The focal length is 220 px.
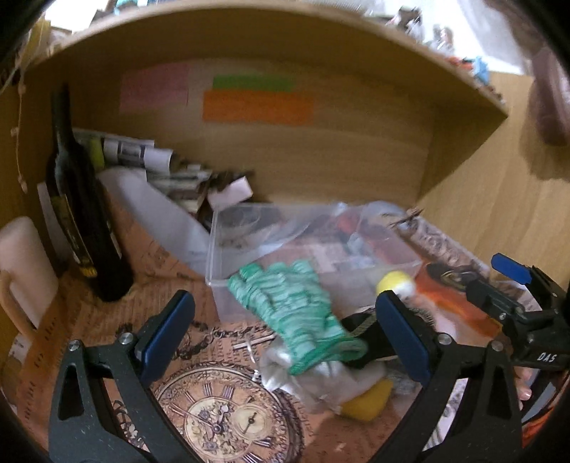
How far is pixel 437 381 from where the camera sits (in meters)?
0.042

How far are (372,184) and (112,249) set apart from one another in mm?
512

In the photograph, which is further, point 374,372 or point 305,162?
point 305,162

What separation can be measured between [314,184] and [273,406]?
1.307 ft

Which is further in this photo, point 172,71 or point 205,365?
point 172,71

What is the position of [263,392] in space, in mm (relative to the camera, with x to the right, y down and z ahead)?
(-20, 148, 160)

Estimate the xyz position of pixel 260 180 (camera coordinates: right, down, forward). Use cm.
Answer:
(-4.8, -9.9, 42.4)

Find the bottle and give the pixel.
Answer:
(82, 221)

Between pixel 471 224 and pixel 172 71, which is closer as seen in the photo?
pixel 172 71

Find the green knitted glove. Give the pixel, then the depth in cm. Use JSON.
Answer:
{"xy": [289, 313], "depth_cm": 14.3}

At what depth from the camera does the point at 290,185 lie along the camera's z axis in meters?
0.440

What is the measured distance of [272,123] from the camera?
37.1 cm

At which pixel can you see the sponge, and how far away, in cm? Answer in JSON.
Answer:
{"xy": [367, 397], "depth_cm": 12.5}

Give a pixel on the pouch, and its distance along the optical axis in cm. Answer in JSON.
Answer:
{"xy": [360, 324], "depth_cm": 18.5}

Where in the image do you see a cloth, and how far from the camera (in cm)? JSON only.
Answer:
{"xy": [321, 378], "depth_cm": 12.2}

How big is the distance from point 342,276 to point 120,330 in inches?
10.41

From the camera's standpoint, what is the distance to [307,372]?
0.123 m

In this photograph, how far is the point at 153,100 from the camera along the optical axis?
29.8cm

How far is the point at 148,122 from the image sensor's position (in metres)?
0.317

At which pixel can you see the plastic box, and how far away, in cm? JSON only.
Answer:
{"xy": [228, 285], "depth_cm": 17.9}

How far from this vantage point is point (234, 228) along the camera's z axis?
0.349 metres

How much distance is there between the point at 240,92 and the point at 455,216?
509 mm

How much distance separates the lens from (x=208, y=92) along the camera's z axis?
318 millimetres
